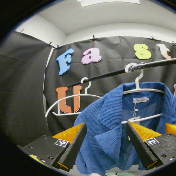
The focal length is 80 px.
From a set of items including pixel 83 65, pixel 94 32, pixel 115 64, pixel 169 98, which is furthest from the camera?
pixel 94 32

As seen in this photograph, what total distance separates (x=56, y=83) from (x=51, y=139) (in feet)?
2.630

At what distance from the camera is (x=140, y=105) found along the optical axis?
181 mm

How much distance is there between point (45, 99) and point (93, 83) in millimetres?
618

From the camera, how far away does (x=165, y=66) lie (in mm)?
427

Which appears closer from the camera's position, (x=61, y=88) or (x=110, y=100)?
(x=110, y=100)

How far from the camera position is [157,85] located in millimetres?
159

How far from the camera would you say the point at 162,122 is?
0.119 metres

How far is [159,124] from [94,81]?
58.4 cm

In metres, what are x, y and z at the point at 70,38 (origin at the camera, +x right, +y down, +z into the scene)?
(-0.526, -1.354, 1.522)

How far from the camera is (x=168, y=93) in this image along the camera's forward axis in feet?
0.409

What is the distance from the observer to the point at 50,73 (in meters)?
0.855

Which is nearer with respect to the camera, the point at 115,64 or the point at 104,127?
the point at 104,127

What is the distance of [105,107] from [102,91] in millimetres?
459

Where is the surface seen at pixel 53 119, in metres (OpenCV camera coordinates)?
(-0.415, 0.385, 0.763)

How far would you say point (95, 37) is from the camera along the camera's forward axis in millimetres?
817

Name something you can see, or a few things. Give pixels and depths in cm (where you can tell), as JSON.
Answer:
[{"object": "blue corduroy jacket", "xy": [107, 127], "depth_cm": 14.7}, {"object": "empty white hanger", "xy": [67, 102]}, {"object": "black rail", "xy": [170, 61]}]

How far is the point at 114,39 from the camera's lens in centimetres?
67.7
